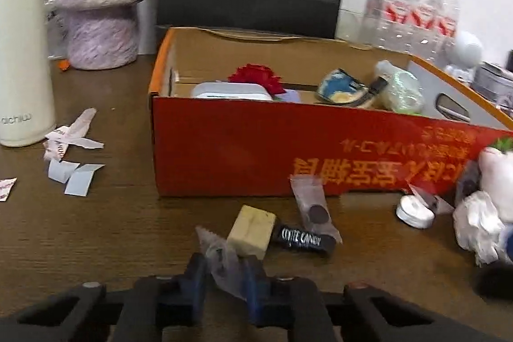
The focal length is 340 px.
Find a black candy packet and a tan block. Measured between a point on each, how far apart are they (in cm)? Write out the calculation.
Black candy packet: at (303, 239), depth ≈ 18.6 cm
Tan block: at (251, 231), depth ≈ 18.3 cm
Difference in the image plane ≈ 3.0 cm
Depth difference = 18.6 − 18.3 = 0.3 cm
Total distance = √(difference in the image plane² + depth difference²) = √(3.0² + 0.3²) = 3.0 cm
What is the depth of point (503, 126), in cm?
24.6
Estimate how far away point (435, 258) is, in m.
0.187
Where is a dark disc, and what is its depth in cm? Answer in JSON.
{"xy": [312, 209], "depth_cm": 20.4}
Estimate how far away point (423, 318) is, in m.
0.071
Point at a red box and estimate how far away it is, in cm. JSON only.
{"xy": [250, 153], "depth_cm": 20.1}
